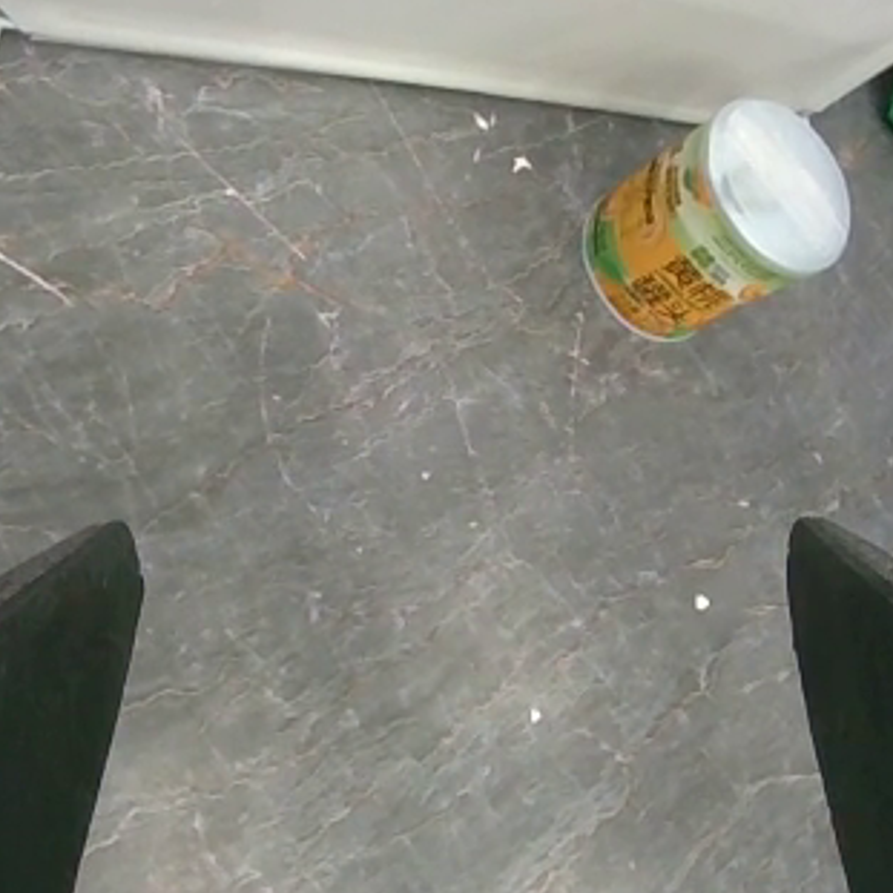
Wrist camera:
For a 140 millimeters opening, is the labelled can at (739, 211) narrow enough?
Yes.

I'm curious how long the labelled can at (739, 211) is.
110 millimeters.

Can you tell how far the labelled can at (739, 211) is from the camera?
427 millimeters.

